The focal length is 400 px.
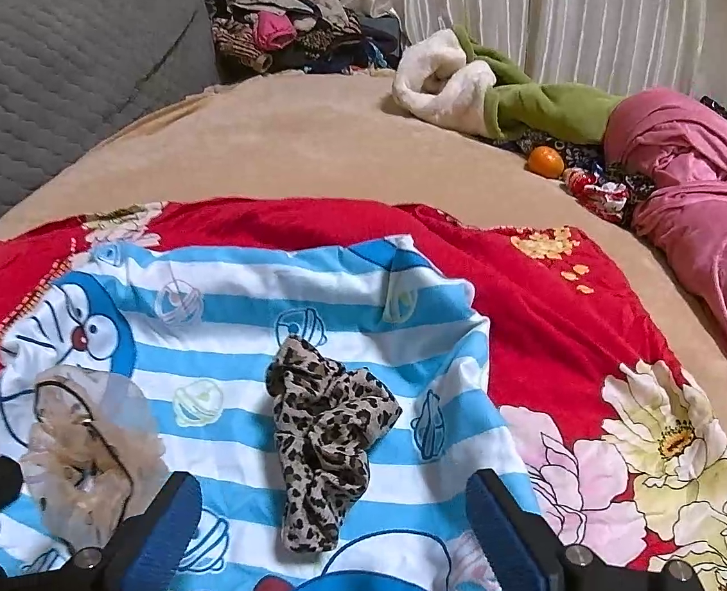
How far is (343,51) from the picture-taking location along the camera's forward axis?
57.57 inches

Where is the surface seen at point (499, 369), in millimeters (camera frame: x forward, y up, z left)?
(256, -47, -94)

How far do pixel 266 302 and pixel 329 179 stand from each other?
292 millimetres

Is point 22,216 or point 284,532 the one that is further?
point 22,216

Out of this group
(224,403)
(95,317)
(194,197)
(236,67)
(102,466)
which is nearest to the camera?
(102,466)

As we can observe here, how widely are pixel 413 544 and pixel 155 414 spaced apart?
172mm

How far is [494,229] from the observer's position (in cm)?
39.5

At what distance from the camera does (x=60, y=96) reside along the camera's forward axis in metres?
0.62

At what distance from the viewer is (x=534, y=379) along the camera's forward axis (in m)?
0.25

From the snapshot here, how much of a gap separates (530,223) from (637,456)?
0.32 m

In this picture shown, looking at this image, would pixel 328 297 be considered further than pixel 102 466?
Yes

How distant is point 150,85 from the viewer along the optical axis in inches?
36.98

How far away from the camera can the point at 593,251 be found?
1.189 ft

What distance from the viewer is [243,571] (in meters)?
0.15

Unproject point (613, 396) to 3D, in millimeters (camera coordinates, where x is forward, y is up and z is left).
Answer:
(239, -64, -183)

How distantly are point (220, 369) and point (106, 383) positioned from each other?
0.09 meters

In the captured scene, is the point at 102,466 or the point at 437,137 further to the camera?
the point at 437,137

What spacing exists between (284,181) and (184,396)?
1.105 ft

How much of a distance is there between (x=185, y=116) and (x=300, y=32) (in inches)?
34.21

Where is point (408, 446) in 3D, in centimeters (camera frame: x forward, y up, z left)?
(20.8, -8.4, -2.6)

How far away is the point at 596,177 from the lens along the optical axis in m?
0.53

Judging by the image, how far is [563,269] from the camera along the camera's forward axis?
13.57 inches

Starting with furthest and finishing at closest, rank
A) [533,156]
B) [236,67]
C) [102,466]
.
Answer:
1. [236,67]
2. [533,156]
3. [102,466]
